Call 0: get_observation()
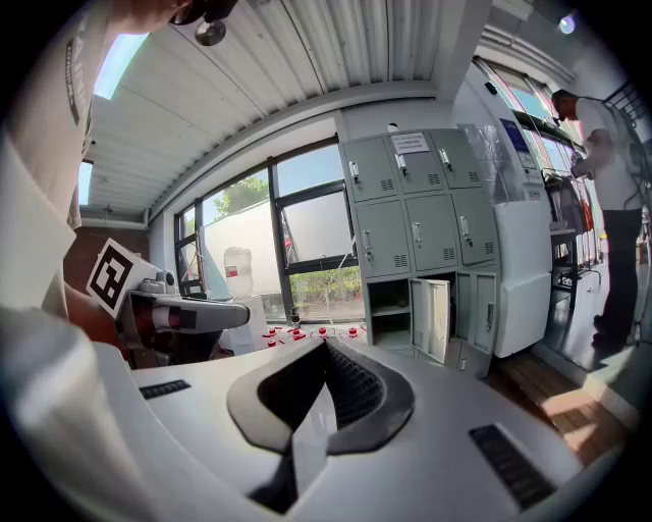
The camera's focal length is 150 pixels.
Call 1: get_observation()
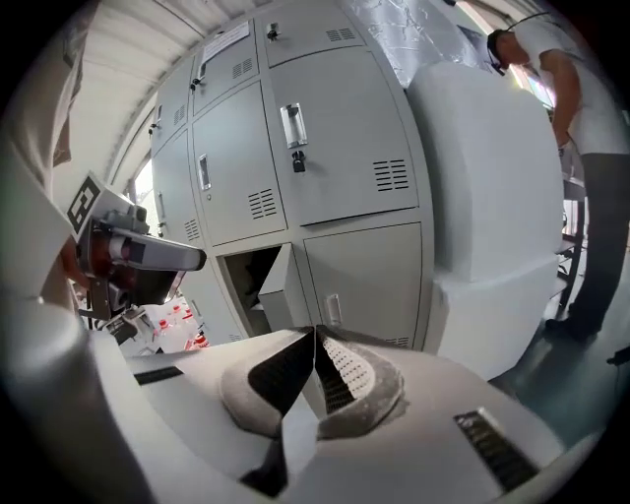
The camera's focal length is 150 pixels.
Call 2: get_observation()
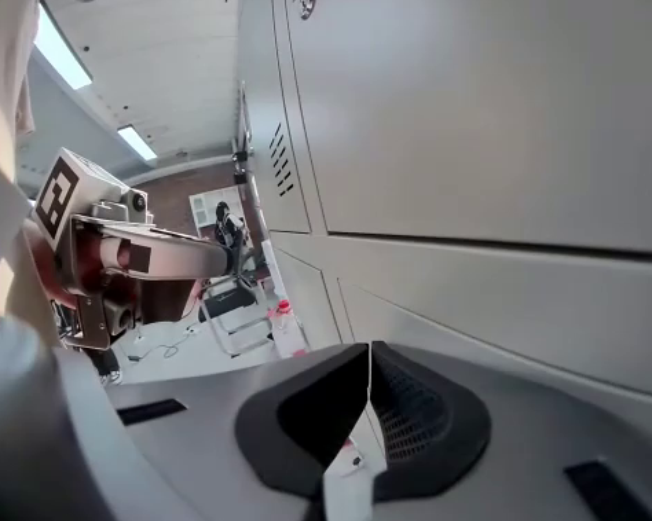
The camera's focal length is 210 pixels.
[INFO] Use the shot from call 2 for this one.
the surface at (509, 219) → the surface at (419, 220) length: 3 cm
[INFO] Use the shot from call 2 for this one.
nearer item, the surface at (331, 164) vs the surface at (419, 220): the surface at (419, 220)
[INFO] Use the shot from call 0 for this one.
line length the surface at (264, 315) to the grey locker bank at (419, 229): 155 cm
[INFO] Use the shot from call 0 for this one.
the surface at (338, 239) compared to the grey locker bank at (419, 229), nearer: the grey locker bank at (419, 229)
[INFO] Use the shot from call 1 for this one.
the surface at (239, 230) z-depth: 37 cm
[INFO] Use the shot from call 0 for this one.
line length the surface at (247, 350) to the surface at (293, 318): 60 cm
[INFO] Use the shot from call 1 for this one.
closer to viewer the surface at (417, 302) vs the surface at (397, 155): the surface at (397, 155)
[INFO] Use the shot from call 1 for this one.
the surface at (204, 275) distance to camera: 44 cm
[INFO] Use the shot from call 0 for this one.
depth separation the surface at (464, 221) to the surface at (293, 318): 102 cm
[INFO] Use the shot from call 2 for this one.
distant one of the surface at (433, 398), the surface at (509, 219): the surface at (433, 398)
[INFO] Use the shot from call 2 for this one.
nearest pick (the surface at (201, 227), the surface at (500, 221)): the surface at (500, 221)
